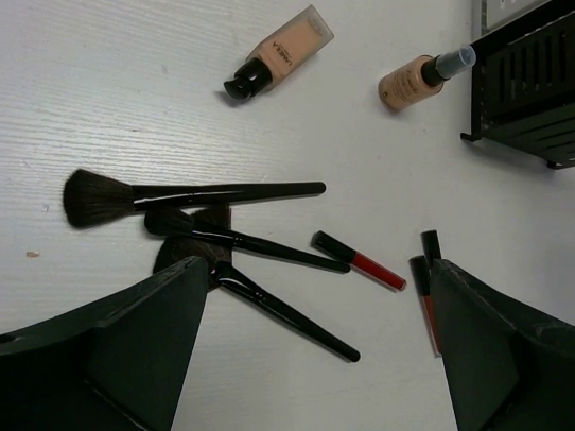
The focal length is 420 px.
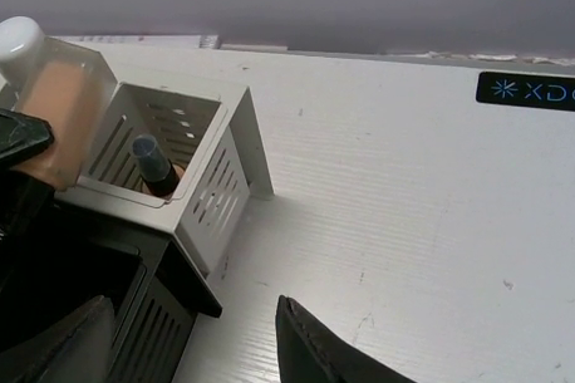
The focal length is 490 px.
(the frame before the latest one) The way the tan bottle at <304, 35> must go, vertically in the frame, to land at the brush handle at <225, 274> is down.
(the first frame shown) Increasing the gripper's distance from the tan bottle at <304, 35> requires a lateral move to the right.
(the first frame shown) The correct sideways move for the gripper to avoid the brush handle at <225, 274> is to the right.
